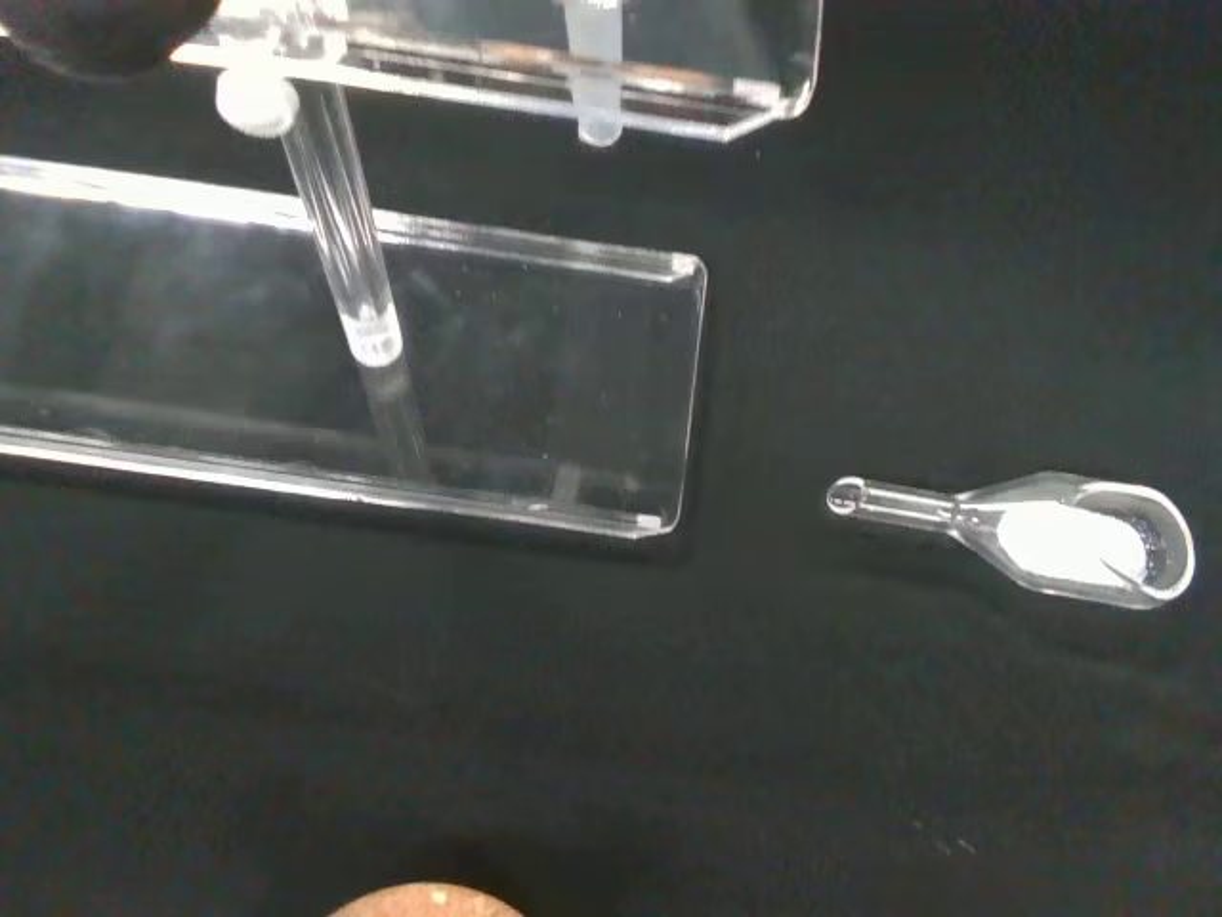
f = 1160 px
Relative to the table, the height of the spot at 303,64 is eighteen centimetres.
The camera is thirty-three centimetres above the table.
